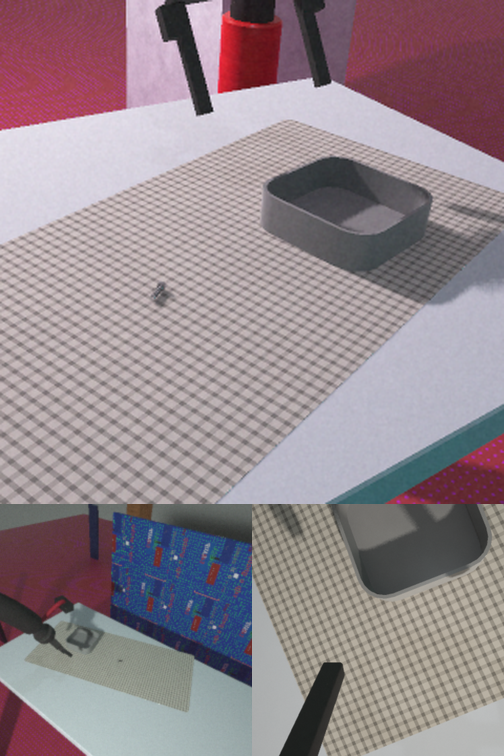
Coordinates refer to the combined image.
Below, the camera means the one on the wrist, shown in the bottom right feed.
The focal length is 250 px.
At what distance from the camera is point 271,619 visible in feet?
0.88

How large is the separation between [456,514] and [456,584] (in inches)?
2.52

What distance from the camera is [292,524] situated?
0.26m

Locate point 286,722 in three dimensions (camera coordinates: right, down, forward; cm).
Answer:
(-9.1, 9.3, 26.8)

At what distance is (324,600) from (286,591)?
0.04 m

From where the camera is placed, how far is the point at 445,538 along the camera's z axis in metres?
0.22

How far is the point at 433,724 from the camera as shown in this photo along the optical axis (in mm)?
231

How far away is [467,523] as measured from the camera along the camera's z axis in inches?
8.38

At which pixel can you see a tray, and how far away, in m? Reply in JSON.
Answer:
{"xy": [410, 523], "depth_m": 0.225}

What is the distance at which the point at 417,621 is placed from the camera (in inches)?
9.09

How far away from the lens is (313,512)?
25.2cm

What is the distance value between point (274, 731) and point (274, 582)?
152mm

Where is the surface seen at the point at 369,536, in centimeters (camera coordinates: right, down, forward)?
(-0.8, -9.0, 23.6)

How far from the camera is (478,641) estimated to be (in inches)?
8.57
